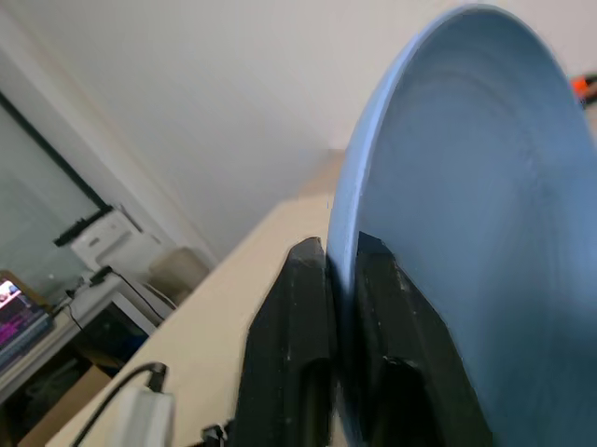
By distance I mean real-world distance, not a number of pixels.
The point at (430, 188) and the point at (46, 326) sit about 149.9 cm from each other.
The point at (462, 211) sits 15.7 cm from the camera.
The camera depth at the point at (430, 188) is 13.8 cm.
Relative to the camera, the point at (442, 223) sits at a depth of 14.6 cm.
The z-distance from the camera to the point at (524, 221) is 18.1 cm.
